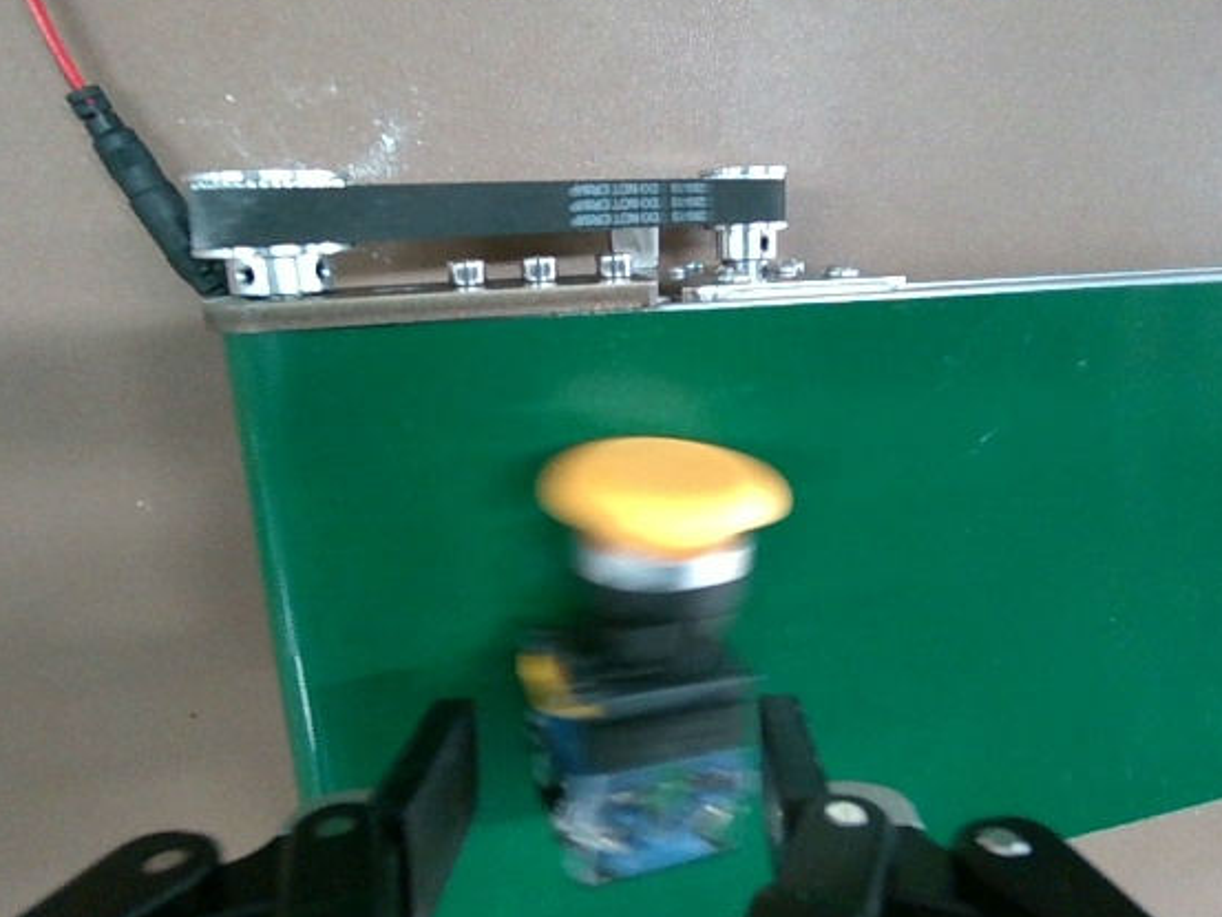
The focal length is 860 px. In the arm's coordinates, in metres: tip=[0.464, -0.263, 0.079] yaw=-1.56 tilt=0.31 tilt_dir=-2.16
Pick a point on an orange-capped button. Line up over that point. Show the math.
Orange-capped button: pixel (661, 496)
Spot straight below the gripper: (618, 742)
Gap right in the image ≈ 0.012 m
Gap up in the image ≈ 0.047 m
Image right, in the arm's axes = (cos(yaw), sin(yaw)) = (cos(-1.56), sin(-1.56)) = (0.011, -1.000)
Image up, in the arm's axes = (-sin(yaw), cos(yaw)) = (1.000, 0.011)
Move = gap right × image right + gap up × image up = 0.012 × (0.011, -1.000) + 0.047 × (1.000, 0.011) = (0.047, -0.011) m
Goal = tip + move = (0.464, -0.263) + (0.047, -0.011) = (0.511, -0.274) m
Length of the move = √(0.047² + (-0.011)²) = 0.048 m
Already lined up (within 0.02 m)? 0.048 ≥ 0.02, so no
